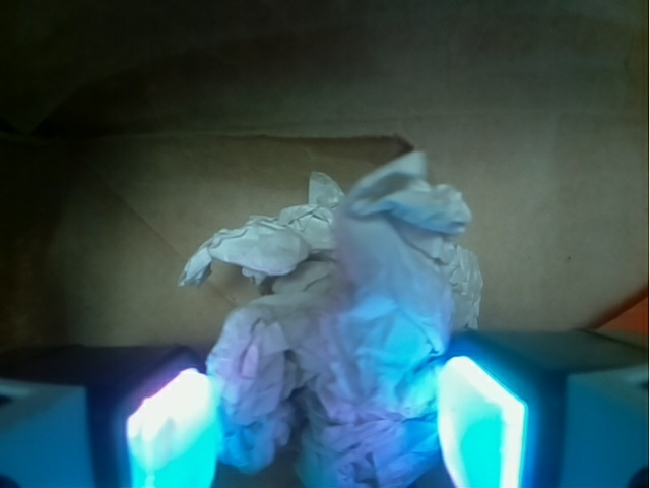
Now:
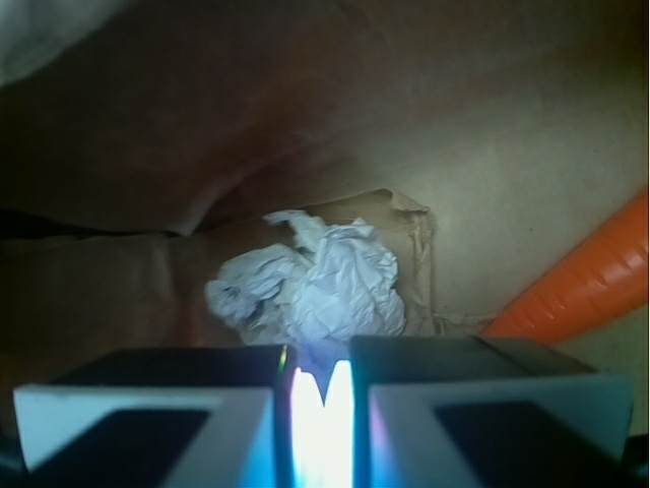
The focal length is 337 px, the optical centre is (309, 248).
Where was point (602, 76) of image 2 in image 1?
out of view
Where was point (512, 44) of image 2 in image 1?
out of view
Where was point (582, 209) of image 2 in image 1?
[639, 249]
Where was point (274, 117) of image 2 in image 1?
out of view
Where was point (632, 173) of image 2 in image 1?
out of view
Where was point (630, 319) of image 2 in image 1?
out of view
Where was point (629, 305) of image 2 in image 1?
out of view
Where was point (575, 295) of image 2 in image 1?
out of view
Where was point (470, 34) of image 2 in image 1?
out of view
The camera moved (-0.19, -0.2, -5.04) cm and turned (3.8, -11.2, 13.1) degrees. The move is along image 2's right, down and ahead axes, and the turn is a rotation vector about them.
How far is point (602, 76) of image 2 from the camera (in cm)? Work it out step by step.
Match in image 1: out of view, so can't triangulate
Estimated depth: about 10.1 cm
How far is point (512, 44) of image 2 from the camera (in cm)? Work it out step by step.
Match in image 1: out of view, so can't triangulate
Estimated depth: about 10.0 cm
